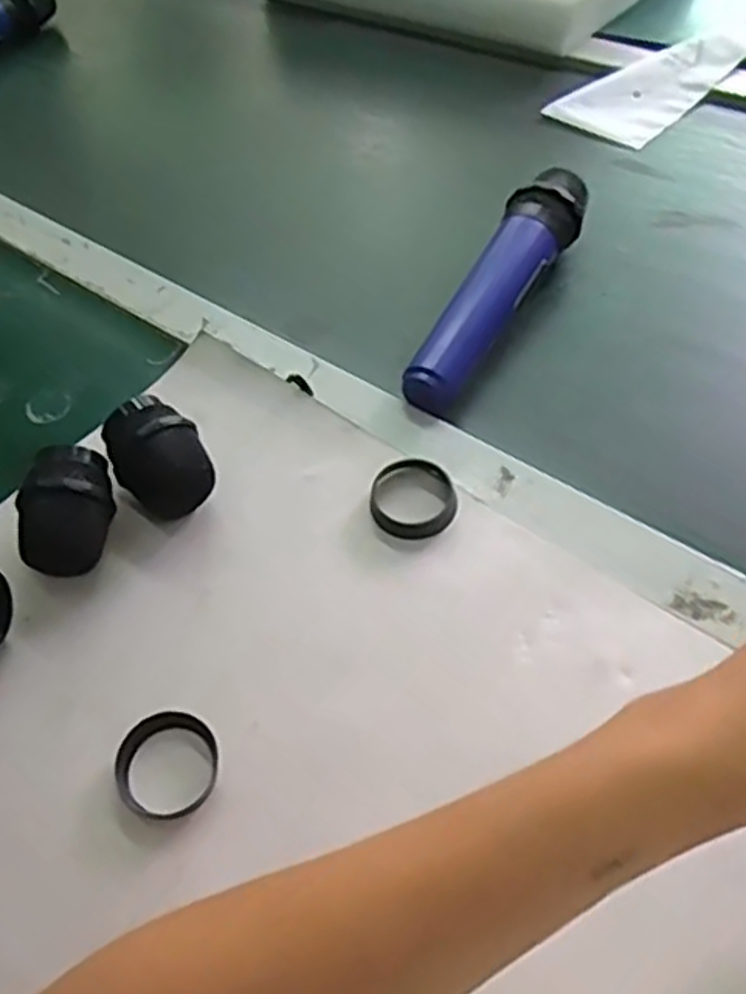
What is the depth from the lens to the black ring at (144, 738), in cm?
37.3
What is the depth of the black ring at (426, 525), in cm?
44.6
